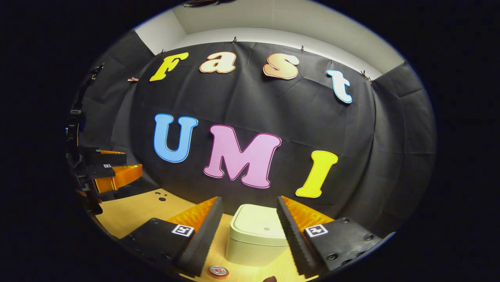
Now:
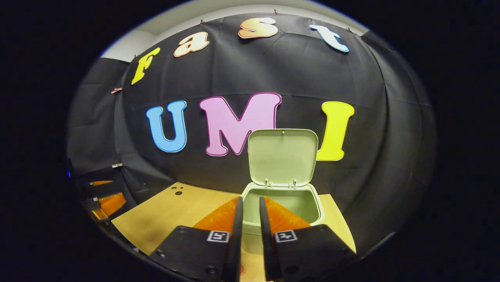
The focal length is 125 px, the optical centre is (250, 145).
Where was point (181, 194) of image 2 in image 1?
[164, 200]
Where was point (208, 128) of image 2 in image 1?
[211, 151]
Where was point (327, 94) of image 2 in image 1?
[319, 144]
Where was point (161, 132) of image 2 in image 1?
[165, 140]
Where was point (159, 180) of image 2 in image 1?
[144, 182]
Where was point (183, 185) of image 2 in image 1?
[167, 192]
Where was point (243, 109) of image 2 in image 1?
[247, 144]
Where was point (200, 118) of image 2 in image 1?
[207, 140]
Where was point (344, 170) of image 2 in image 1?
[319, 205]
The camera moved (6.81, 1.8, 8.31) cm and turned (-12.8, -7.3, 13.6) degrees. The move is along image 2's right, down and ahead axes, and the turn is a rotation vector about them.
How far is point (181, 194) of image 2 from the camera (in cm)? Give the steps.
Same point in image 1: (164, 200)
Lens distortion: too large to triangulate
Estimated depth: about 66.0 cm
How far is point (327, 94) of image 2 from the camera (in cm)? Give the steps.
Same point in image 1: (319, 144)
Lens distortion: too large to triangulate
Estimated depth: about 38.3 cm
